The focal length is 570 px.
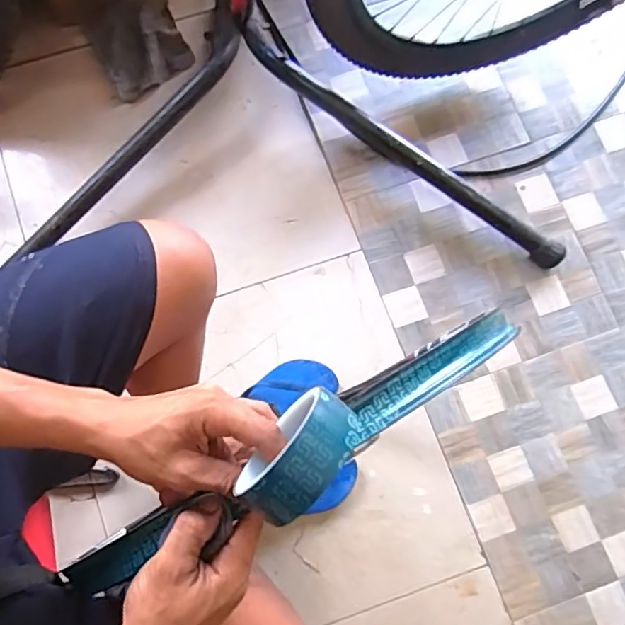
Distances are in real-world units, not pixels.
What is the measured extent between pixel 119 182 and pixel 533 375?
2.702 ft

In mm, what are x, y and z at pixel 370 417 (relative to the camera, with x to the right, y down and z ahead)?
(42, 79, 424)

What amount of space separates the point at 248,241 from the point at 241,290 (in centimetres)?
9.9

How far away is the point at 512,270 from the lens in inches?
43.88

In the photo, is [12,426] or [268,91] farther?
[268,91]

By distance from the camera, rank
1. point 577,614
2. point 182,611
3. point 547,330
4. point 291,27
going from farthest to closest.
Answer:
point 291,27 > point 547,330 > point 577,614 > point 182,611

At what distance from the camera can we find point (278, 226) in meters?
1.090

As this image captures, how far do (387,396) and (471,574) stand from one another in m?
0.680

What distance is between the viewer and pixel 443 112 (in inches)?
46.19

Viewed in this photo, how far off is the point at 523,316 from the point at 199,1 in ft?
2.963

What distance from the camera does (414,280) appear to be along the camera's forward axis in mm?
1082

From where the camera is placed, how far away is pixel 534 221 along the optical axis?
114.8 centimetres

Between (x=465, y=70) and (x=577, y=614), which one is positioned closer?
(x=577, y=614)

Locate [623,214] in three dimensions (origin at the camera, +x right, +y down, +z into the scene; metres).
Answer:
(0.589, -0.183, 1.167)

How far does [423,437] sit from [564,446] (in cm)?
25.1

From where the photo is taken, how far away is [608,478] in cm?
103.2

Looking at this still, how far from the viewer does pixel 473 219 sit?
1.126 meters

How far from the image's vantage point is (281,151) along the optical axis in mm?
1134

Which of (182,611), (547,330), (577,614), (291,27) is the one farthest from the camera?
(291,27)

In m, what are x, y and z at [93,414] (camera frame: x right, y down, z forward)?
(-0.155, 0.072, 0.382)

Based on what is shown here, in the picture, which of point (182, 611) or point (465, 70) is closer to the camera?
point (182, 611)

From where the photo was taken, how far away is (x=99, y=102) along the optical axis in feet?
3.702

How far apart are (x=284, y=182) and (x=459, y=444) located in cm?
58.5
